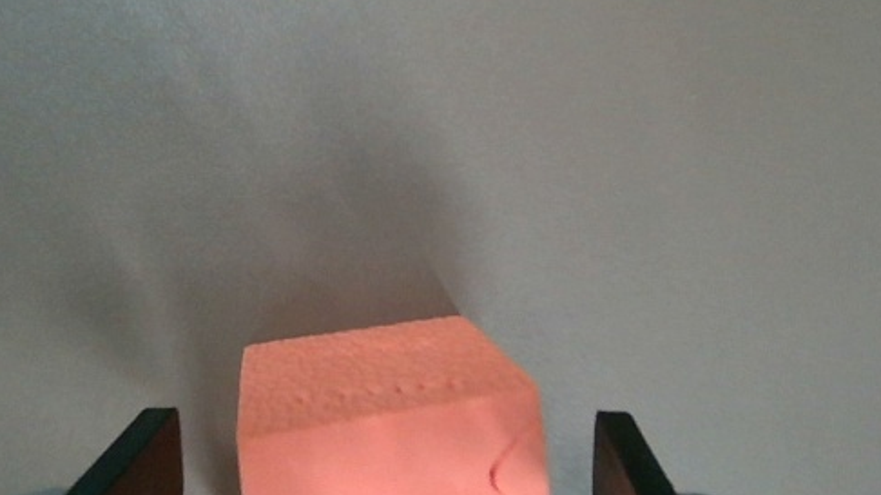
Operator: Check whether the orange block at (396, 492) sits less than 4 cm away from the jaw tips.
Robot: Yep
